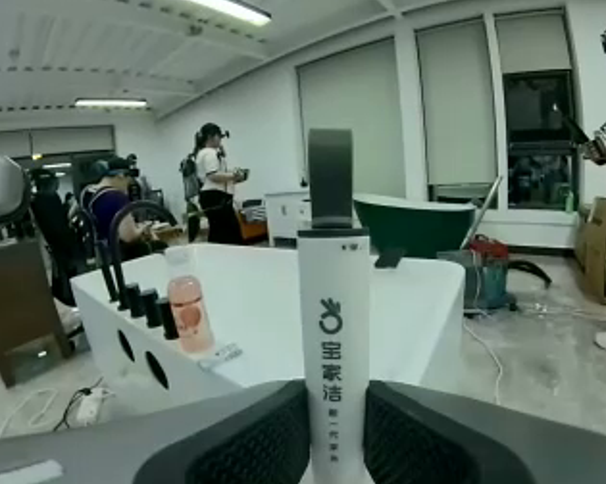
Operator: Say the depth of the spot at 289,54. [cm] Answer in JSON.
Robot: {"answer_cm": 361.8}
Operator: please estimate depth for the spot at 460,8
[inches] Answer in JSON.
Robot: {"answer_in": 87.5}
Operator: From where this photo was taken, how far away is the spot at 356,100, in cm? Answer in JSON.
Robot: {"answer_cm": 327.6}
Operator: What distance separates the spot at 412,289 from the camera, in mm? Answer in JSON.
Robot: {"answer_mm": 722}
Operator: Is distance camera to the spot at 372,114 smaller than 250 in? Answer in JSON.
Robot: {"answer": true}
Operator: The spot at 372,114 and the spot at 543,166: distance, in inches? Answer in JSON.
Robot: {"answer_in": 78.2}
